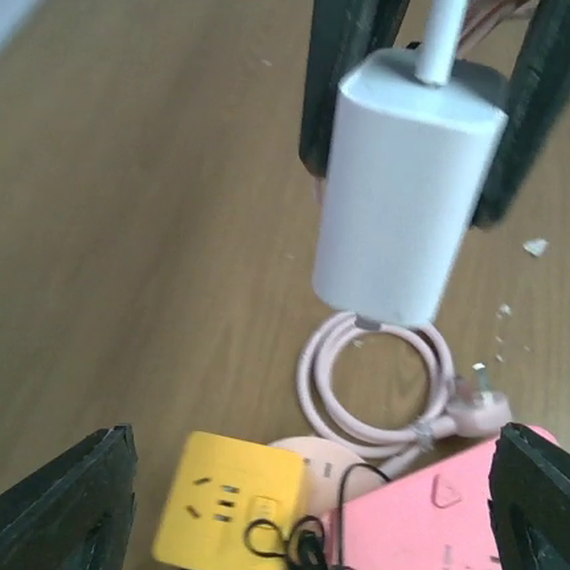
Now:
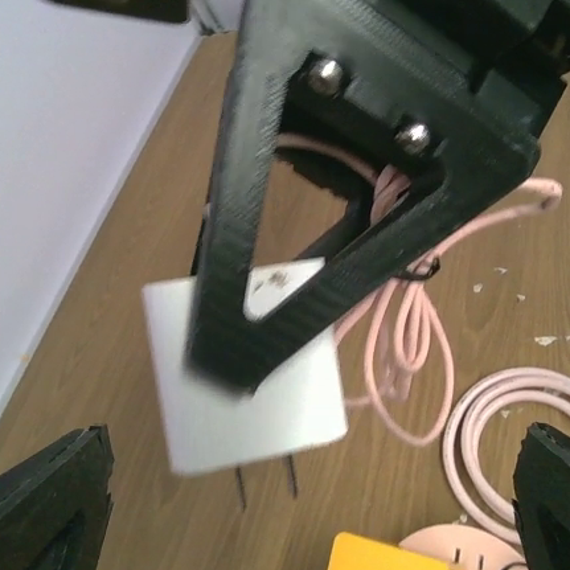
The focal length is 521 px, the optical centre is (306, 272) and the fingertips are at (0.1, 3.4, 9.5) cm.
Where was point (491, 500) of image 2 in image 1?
[340, 416]
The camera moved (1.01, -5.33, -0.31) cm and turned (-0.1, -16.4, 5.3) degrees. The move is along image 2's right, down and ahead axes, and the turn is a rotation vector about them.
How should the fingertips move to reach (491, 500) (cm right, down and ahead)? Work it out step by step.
Match in image 1: (340, 416)
Lens distortion: small
Corrected for the turn = (340, 416) rotated by (0.1, 16.4, -5.3) degrees = (511, 413)
Parallax in y = 413 - 500 = -87 px
Pixels from centre = 413 - 272 = 141 px
Depth = (focal length * move down - pixels from centre * move ahead) / parallax = (521 * (-5.33) - 141 * (-0.31)) / (-87) = (-2776.93 - (-43.71)) / (-87) = -2733.22 / (-87) = 31.4 cm
Right of the camera: about 11.3 cm
Down from the camera: about 13.9 cm
Offset = (right, down, depth) - fingertips = (11.3, 13.9, 31.4) - (0.1, 3.4, 9.5) = (11.2, 10.5, 21.9) cm
Would the fingertips close on that exact spot? no
